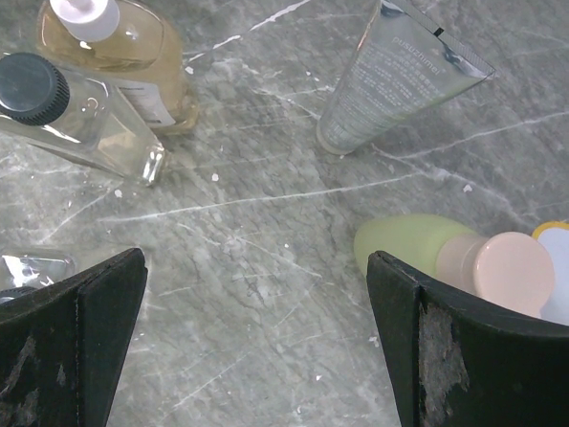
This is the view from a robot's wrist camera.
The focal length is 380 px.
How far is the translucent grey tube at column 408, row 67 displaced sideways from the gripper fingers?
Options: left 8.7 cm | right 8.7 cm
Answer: right 8.7 cm
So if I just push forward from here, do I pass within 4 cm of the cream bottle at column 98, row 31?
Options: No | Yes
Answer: No
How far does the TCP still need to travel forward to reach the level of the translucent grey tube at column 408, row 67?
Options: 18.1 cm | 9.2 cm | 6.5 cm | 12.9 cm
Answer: 12.9 cm
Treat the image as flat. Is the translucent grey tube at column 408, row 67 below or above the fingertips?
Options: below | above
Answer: above
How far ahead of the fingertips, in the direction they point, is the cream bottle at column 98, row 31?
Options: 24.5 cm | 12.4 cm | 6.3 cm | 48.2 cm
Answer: 12.4 cm
